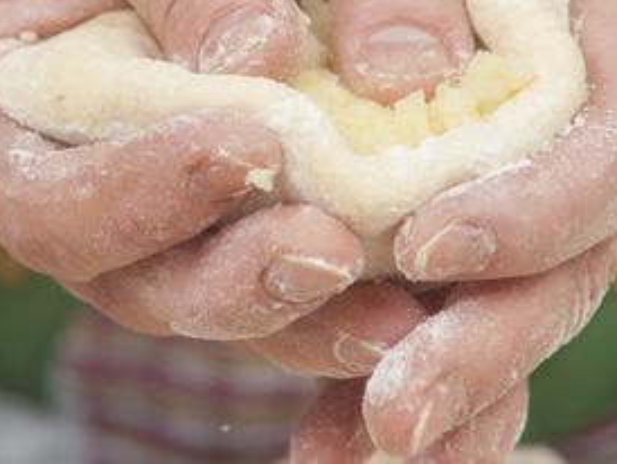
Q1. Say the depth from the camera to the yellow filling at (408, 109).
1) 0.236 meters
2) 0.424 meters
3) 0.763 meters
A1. 2) 0.424 meters

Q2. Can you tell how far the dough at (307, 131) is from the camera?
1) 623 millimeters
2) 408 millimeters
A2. 2) 408 millimeters

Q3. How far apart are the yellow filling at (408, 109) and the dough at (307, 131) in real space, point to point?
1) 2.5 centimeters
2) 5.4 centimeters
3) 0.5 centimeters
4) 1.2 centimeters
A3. 1) 2.5 centimeters

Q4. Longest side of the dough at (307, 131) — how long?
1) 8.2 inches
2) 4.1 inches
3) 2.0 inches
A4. 2) 4.1 inches

